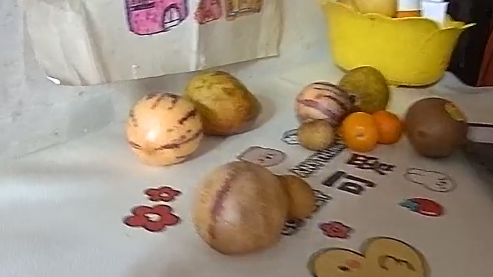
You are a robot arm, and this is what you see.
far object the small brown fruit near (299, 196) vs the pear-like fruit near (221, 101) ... pear-like fruit
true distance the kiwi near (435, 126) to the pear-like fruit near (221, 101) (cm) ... 18
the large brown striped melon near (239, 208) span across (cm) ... 5
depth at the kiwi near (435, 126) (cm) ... 37
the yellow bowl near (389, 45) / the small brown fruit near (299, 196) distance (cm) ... 38
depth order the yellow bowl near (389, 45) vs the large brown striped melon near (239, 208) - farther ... yellow bowl
